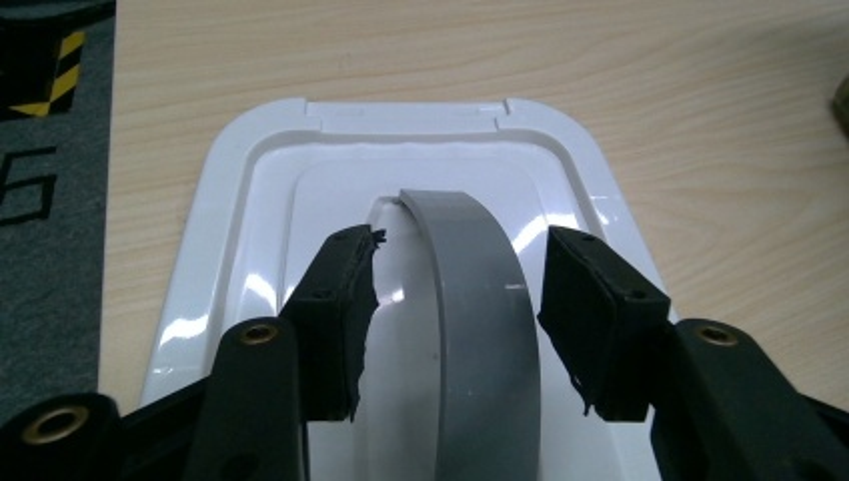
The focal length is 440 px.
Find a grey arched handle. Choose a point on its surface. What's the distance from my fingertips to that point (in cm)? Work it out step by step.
Where the fingertips would meet: pixel (461, 269), depth ≈ 11.4 cm
Grey arched handle: pixel (487, 439), depth ≈ 9.8 cm
Forward = object depth - fingertip depth = 9.8 - 11.4 = -1.6 cm
Right of the fingertips ≈ 0.5 cm
Down from the fingertips ≈ 3.7 cm
Distance = √(forward² + right² + down²) = √((-1.6)² + 0.5² + 3.7²) = 4.1 cm
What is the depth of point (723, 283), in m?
0.17
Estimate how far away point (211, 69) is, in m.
0.22
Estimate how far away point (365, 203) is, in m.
0.18
